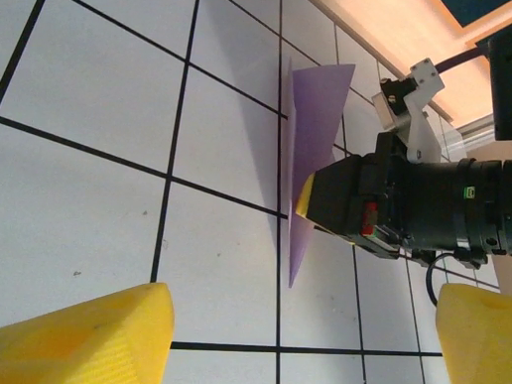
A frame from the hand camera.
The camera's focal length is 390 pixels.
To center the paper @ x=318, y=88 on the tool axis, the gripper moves 0.017m to the right and 0.037m down.
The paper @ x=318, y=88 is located 0.312m from the end effector's fingertips.
